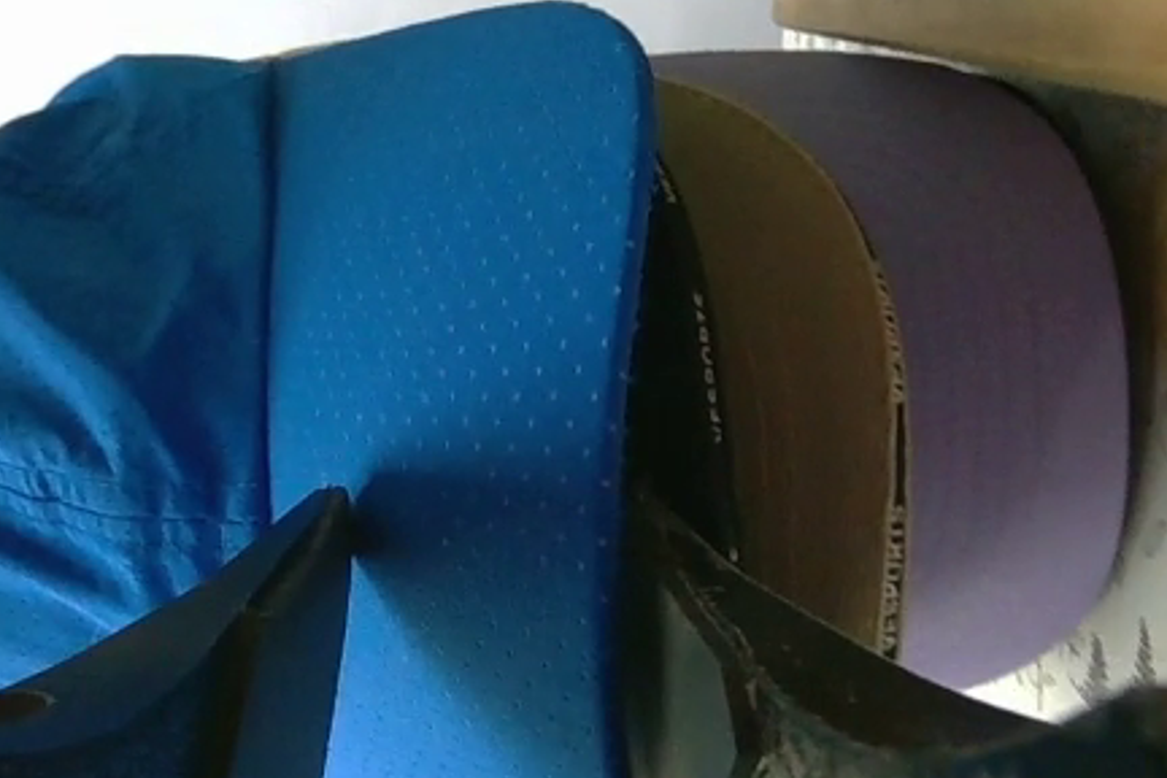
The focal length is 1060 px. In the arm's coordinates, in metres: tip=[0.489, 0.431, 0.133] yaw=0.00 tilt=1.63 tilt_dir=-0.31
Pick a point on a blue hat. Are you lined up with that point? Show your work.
Blue hat: pixel (214, 290)
Spot straight below the gripper: (734, 518)
Gap right in the picture ≈ 0.026 m (measured parallel to the ground, though from here the point appears left of the landing spot)
Gap up in the picture ≈ -0.020 m (measured parallel to the ground, though from here the point appears above the landing spot)
Picture right, in the arm's axes = (cos(yaw), sin(yaw)) = (cos(0.00), sin(0.00)) = (1.000, 0.000)
Picture up, in the arm's axes = (-sin(yaw), cos(yaw)) = (0.000, 1.000)
Move = gap right × picture right + gap up × picture up = 0.026 × (1.000, 0.000) + (-0.020) × (0.000, 1.000) = (0.026, -0.020) m
Target = tip + move = (0.489, 0.431) + (0.026, -0.020) = (0.515, 0.411) m
Length of the move = √(0.026² + (-0.020)²) = 0.033 m
Lined up (within 0.02 m)? 0.033 ≥ 0.02, so no
